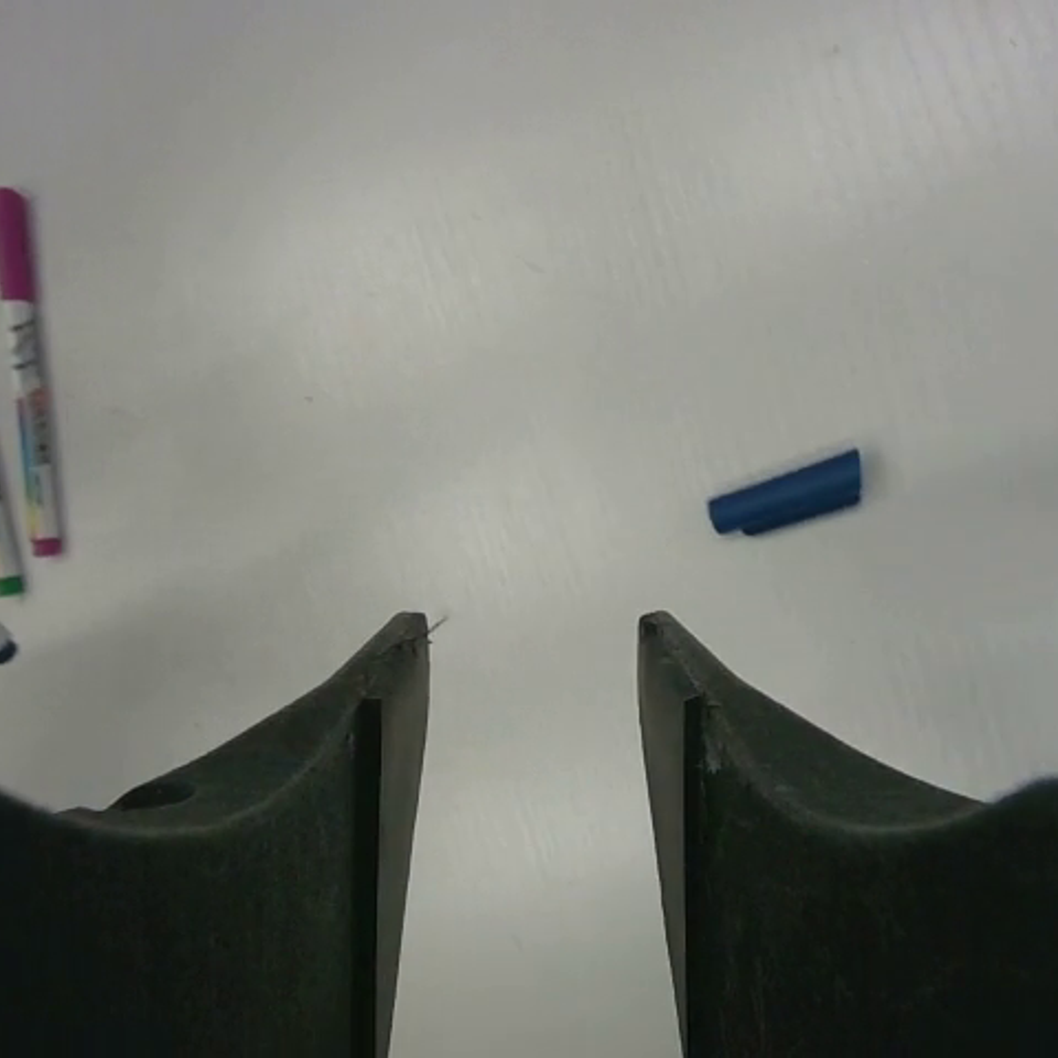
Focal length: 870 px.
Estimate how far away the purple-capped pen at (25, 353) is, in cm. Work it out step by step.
True size ≈ 14.1 cm
Opposite edges: (4, 187), (51, 554)
Apparent size = sqrt((51 - 4)^2 + (554 - 187)^2) = 370 px
Distance from the camera = focal length * true size / apparent size = 870 * 14.1 / 370 = 33.2 cm
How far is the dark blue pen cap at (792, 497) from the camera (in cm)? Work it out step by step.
True size ≈ 4.0 cm
Opposite edges: (713, 526), (860, 474)
Apparent size = sqrt((860 - 713)^2 + (526 - 474)^2) = 156 px
Distance from the camera = focal length * true size / apparent size = 870 * 4.0 / 156 = 22.3 cm
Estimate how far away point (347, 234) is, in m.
0.28
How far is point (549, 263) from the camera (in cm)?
25.4
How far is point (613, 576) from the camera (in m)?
0.26
